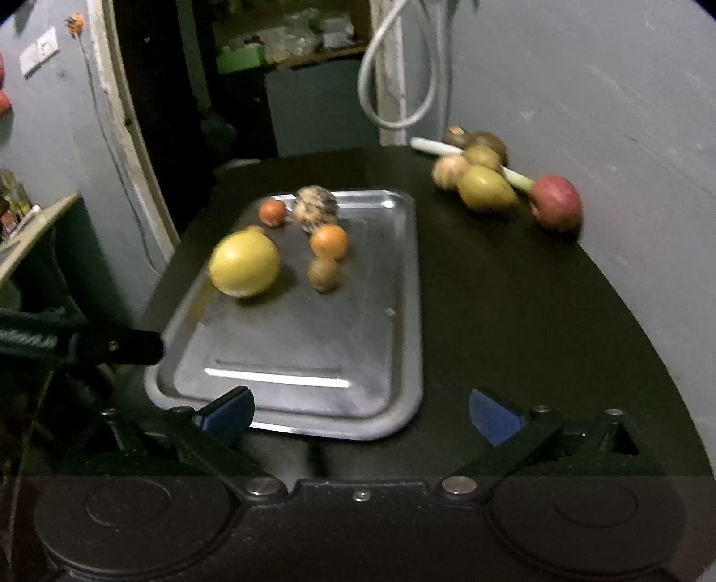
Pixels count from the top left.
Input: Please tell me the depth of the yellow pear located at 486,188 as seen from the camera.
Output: about 33.7 cm
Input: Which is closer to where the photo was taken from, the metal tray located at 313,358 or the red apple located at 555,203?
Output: the metal tray
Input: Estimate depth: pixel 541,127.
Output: about 35.2 cm
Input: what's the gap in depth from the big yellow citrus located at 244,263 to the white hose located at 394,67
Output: about 39.6 cm
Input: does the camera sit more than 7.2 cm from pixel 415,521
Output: no
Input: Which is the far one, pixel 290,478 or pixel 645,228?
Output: pixel 645,228
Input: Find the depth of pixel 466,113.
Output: about 58.3 cm
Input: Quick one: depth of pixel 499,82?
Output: about 41.8 cm
